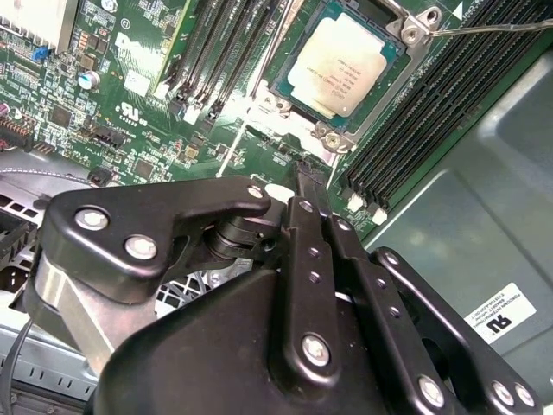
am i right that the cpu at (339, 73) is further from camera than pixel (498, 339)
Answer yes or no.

yes

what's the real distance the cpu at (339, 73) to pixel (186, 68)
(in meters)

0.085 m

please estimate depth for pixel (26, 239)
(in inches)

8.0 in

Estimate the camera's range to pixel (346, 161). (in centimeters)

22.3 cm

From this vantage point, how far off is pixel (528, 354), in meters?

0.125 m

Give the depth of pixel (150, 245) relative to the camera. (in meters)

0.074 m

